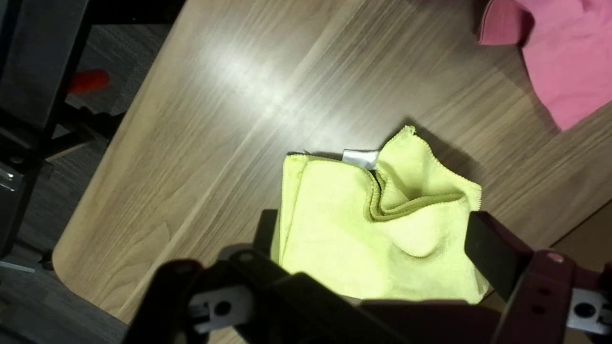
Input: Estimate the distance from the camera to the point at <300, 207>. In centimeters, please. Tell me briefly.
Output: 35.6cm.
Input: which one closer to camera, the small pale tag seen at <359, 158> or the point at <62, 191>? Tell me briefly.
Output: That would be the small pale tag seen at <359, 158>.
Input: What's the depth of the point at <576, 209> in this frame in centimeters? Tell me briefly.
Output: Roughly 33.2cm.
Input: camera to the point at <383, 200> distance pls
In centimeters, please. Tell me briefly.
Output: About 31.4cm.
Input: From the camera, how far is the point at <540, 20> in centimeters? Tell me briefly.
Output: Estimated at 23.2cm.
